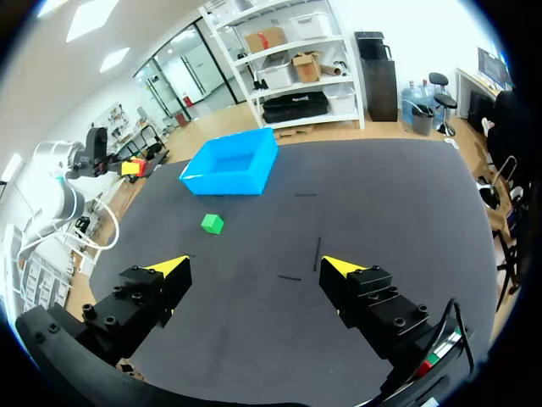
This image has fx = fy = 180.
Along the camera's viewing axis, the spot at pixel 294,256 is 27.3 centimetres out.
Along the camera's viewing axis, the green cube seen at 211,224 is 35.0 centimetres out.
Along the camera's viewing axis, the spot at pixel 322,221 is 29.4 centimetres out.
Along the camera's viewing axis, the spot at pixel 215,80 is 325.6 centimetres out.
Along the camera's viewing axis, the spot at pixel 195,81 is 326.4 centimetres out.
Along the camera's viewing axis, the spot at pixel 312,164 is 39.3 centimetres out.
